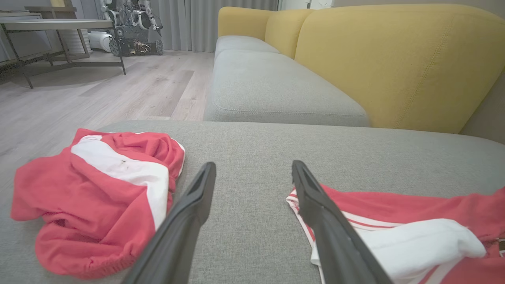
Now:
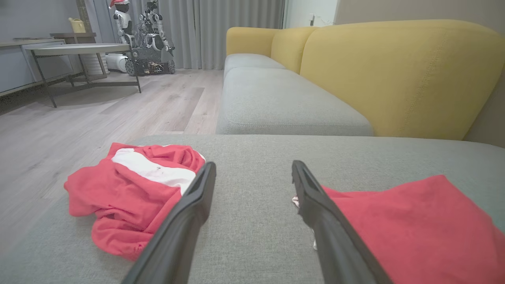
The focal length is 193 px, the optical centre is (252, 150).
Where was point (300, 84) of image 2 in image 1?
[294, 69]
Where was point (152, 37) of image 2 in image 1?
[138, 14]
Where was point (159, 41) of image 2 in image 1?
[146, 19]
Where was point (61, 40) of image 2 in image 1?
[37, 14]
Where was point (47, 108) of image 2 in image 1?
[23, 89]
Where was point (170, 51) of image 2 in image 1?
[157, 31]
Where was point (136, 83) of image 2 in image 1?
[120, 64]
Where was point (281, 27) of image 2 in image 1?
[276, 8]
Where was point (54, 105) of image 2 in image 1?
[30, 86]
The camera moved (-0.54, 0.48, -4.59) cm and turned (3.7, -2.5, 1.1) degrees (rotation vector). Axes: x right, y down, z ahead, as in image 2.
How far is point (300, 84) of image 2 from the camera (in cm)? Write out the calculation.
Match in image 1: (294, 69)
Lens distortion: small
With the camera's turn undone = (294, 69) rotated by (-3.7, 2.5, -1.1) degrees = (300, 82)
Shift in y = 82 - 84 = -2 px, too small to triangulate
Estimated depth ~ 103.1 cm
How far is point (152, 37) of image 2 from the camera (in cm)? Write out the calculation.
Match in image 1: (138, 14)
Lens distortion: too large to triangulate
Estimated depth ~ 282.7 cm
